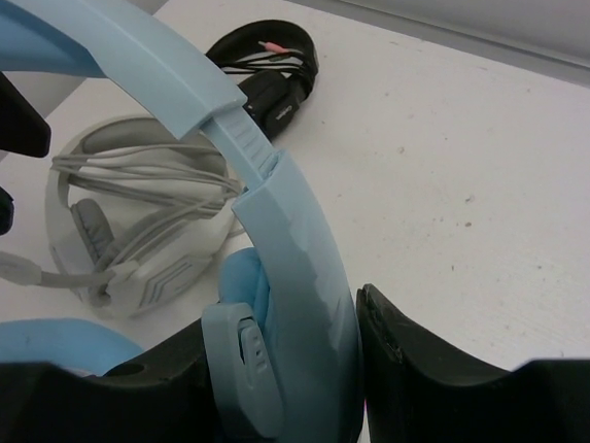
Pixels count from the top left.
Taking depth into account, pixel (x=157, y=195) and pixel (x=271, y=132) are fourteen centimetres apart.
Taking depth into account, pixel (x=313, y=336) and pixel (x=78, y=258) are thirty-two centimetres apart.
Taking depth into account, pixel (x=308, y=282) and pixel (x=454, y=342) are twenty-eight centimetres apart.
